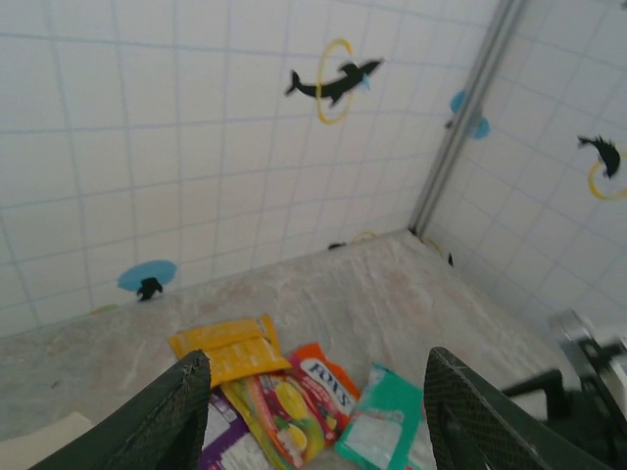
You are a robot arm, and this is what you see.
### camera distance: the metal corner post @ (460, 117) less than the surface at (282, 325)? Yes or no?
no

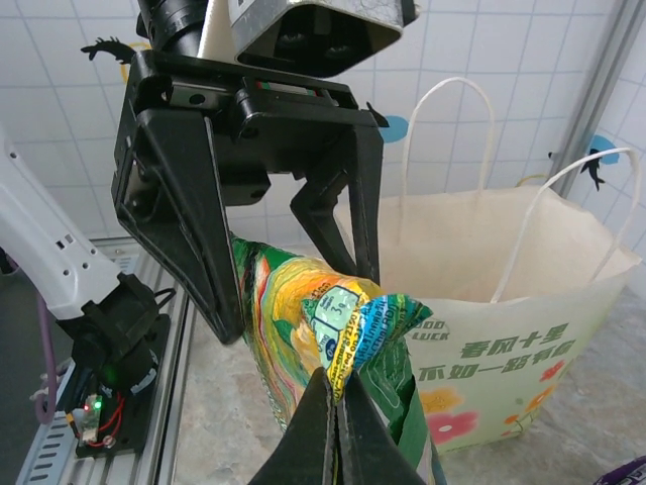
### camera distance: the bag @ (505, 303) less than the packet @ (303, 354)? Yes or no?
no

